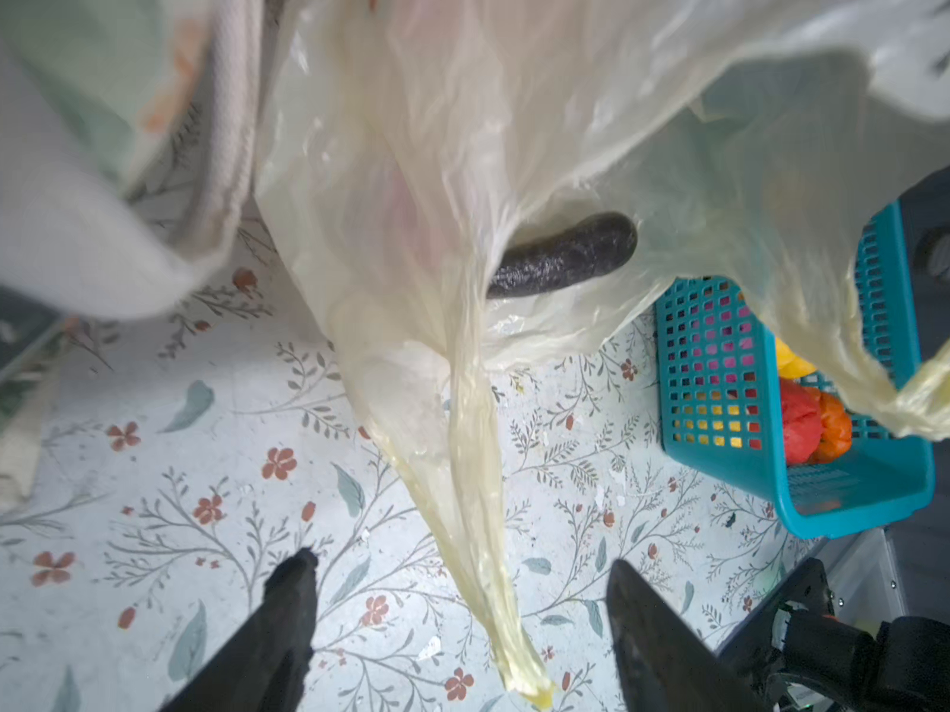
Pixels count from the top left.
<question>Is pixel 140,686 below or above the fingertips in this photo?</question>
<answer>below</answer>
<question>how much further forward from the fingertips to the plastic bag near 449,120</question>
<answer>5.1 centimeters</answer>
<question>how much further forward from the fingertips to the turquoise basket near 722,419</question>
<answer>17.9 centimeters</answer>
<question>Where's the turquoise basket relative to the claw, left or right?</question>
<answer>right</answer>
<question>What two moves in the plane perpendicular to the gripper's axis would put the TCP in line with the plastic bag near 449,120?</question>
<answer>0.1 centimeters to the left and 9.2 centimeters up</answer>
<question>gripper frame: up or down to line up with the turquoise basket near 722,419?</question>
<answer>down</answer>
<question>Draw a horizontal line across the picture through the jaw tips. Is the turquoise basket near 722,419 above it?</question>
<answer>yes</answer>
